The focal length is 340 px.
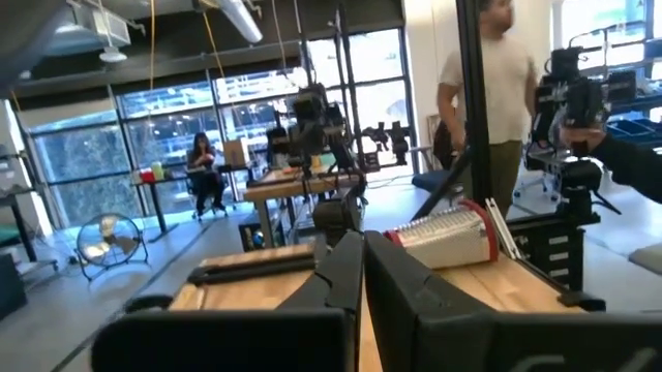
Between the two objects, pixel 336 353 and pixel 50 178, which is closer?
pixel 336 353

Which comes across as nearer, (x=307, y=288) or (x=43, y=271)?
(x=307, y=288)

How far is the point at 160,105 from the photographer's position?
15.554ft

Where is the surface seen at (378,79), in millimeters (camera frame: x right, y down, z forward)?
(625, -1543, 4674)

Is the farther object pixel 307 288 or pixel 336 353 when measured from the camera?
pixel 307 288

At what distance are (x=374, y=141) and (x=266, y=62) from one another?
9.444 ft

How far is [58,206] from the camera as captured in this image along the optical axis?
4.730 metres

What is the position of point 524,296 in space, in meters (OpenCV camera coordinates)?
(0.329, 0.183, 0.570)

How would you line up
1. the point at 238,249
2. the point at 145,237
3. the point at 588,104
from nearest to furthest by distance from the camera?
the point at 588,104 → the point at 238,249 → the point at 145,237

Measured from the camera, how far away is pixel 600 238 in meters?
2.504

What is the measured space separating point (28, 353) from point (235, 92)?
3.619 meters

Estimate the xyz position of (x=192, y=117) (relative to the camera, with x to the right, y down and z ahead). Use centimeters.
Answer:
(-201.1, -103.4, 478.1)

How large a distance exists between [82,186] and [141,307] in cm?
515.0

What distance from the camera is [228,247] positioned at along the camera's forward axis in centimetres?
365.4

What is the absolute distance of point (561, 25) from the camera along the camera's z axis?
412.8cm

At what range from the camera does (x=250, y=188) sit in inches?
82.78

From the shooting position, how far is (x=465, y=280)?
64.8cm

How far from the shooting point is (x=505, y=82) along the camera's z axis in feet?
5.848

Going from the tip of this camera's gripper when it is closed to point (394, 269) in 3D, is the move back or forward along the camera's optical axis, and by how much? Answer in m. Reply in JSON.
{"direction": "back", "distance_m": 0.033}

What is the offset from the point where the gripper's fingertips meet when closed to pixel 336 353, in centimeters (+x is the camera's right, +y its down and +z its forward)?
(-1.0, -0.1, -7.4)

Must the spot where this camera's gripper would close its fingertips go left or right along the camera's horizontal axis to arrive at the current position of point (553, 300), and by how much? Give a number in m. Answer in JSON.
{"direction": "right", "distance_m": 0.352}

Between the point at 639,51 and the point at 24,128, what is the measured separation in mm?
8197

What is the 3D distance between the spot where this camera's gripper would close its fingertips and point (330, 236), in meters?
0.708

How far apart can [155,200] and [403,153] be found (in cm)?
368.8

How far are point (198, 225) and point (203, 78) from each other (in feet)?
6.833

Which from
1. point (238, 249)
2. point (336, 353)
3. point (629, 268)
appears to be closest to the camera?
point (336, 353)

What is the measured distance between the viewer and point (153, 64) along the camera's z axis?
4.616 m
